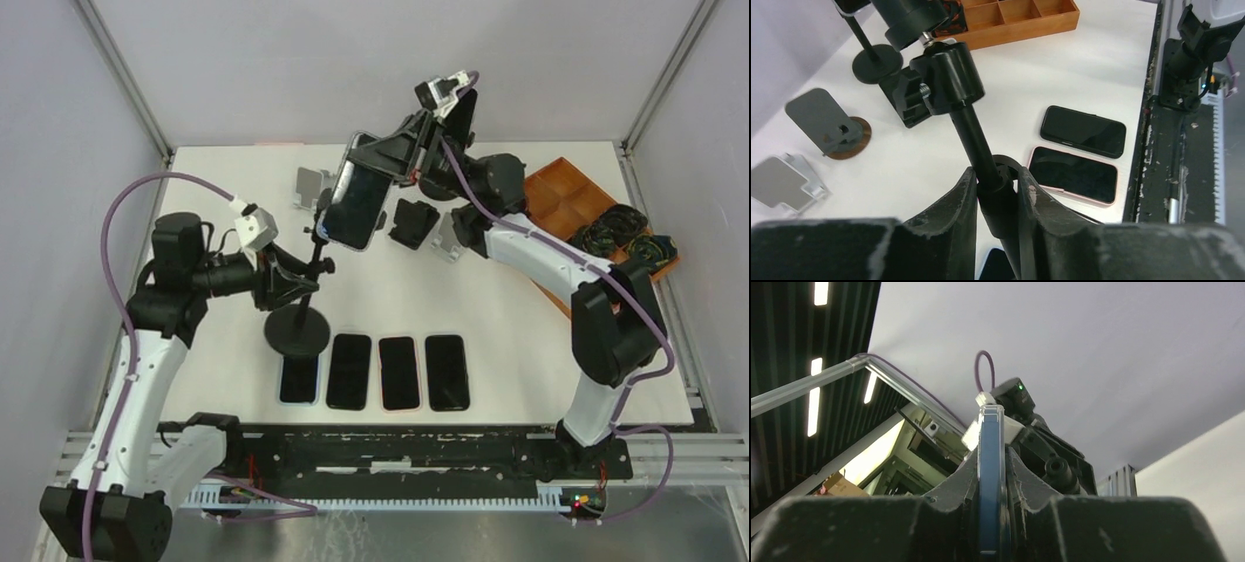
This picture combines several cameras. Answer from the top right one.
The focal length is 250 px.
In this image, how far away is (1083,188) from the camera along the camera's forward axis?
0.41m

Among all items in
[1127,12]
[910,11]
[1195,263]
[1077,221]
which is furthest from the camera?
[1127,12]

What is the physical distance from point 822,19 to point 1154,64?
2.468 ft

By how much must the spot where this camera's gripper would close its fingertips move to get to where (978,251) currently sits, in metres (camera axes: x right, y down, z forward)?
(-0.033, 0.149, 0.232)

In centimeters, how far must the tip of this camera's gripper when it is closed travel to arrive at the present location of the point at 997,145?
31.7

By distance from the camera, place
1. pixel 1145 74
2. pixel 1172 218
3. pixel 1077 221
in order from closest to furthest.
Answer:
1. pixel 1077 221
2. pixel 1172 218
3. pixel 1145 74

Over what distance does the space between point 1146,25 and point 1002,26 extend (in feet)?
1.18

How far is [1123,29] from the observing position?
60.5cm

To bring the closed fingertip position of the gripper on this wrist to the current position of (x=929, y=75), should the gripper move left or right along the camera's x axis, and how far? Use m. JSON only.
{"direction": "left", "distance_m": 0.029}

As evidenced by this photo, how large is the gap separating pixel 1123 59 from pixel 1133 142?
0.21 metres

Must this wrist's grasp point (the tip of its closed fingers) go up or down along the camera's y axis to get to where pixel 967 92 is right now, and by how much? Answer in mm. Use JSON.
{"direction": "up", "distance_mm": 39}

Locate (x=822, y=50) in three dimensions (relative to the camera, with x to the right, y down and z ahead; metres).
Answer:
(-0.424, -0.214, 0.591)

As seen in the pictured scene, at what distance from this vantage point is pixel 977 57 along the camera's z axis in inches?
22.66

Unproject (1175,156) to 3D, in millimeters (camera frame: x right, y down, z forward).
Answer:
(309, 28, 443)

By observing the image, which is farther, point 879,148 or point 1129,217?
point 879,148

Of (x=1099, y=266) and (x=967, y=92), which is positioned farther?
(x=967, y=92)

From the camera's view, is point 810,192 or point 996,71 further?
point 996,71

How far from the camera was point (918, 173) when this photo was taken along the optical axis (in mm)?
446

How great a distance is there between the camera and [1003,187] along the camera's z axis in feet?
0.43

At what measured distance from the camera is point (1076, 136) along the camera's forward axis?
1.515 ft

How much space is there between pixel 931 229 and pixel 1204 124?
570mm

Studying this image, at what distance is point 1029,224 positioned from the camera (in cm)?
8.7

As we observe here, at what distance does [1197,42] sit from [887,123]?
576 mm

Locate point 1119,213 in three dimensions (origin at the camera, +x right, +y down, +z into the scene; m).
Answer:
(0.188, 0.116, 0.400)

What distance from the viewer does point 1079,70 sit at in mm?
545

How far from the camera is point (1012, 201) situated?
5.23 inches

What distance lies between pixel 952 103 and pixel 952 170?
35.1cm
